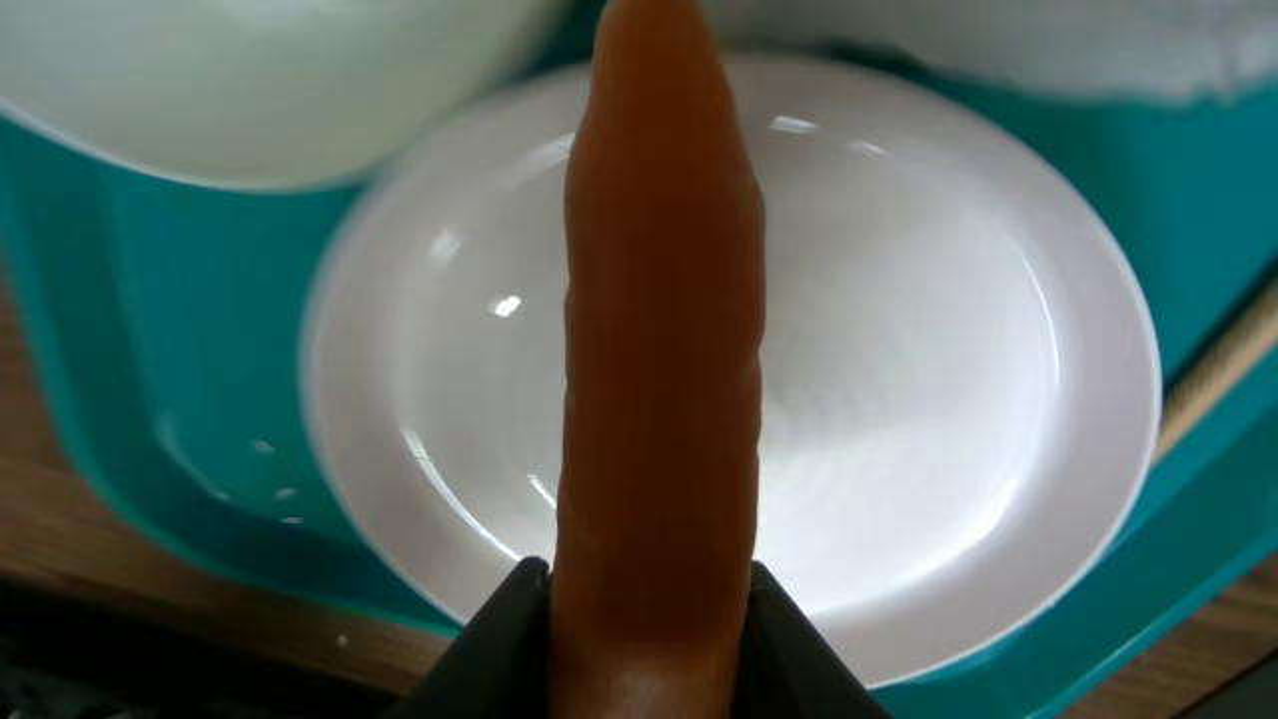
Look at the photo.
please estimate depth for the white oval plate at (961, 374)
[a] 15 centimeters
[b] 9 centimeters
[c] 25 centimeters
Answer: [a] 15 centimeters
